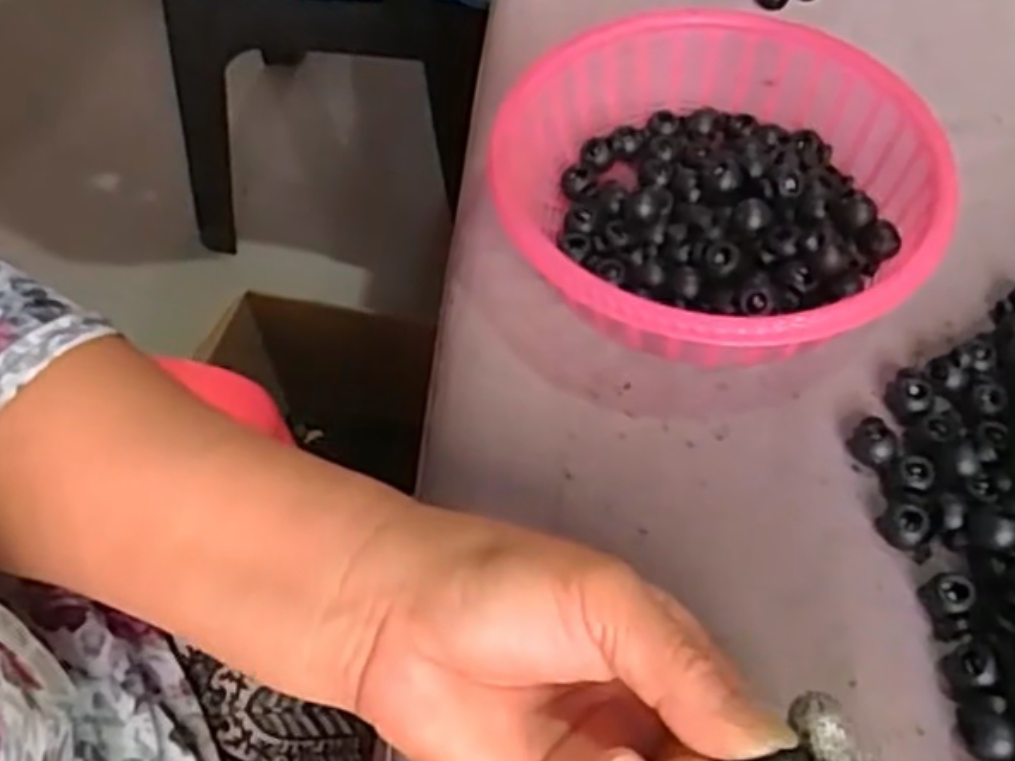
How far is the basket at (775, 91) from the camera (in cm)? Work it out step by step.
Endpoints: (488, 185), (959, 185)
True span ≈ 18.6 cm
Apparent span = 959 - 488 = 471 px
Focal length ≈ 1020 px
Distance = focal length * true span / apparent span = 1020 * 18.6 / 471 = 40.3 cm
